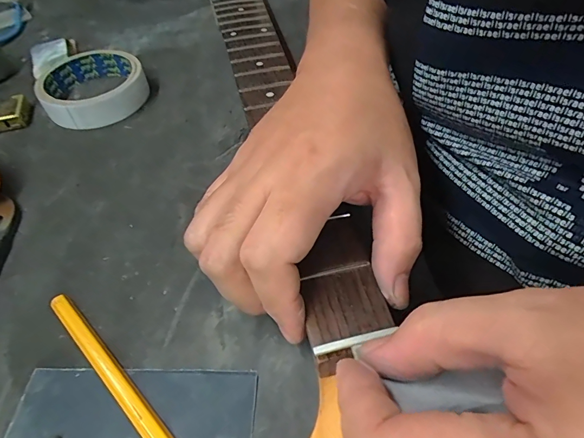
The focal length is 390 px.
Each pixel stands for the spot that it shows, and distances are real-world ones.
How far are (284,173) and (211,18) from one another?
1.150ft

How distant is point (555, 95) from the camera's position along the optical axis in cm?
18.8

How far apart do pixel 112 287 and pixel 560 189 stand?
10.36 inches

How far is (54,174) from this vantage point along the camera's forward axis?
29.4cm

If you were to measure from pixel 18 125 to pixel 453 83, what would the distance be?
1.141 feet

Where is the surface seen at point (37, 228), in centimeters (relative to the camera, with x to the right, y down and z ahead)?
(-17.2, 0.6, 26.1)

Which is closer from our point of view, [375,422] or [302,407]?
[375,422]

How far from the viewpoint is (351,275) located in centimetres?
19.4

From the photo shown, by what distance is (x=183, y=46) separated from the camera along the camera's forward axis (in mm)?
411

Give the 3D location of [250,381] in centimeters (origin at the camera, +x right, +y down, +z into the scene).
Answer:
(-2.1, 8.0, 19.0)

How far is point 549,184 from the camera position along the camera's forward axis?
0.722ft

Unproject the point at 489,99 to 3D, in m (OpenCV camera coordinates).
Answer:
(0.109, -0.066, 0.213)

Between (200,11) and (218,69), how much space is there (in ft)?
0.43

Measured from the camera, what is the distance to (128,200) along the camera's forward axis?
0.27 m

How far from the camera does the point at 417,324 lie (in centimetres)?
14.2

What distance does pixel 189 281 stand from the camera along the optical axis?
0.749 ft

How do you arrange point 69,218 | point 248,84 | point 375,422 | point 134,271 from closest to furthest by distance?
1. point 375,422
2. point 134,271
3. point 69,218
4. point 248,84

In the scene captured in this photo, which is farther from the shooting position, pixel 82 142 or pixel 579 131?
pixel 82 142

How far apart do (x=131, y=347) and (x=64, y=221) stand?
11.4 centimetres

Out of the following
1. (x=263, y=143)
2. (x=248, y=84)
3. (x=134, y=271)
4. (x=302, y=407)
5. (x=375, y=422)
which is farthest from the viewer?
(x=248, y=84)

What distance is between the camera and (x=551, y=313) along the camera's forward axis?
0.373ft

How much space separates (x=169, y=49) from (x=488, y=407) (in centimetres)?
41.7

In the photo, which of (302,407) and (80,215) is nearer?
(302,407)
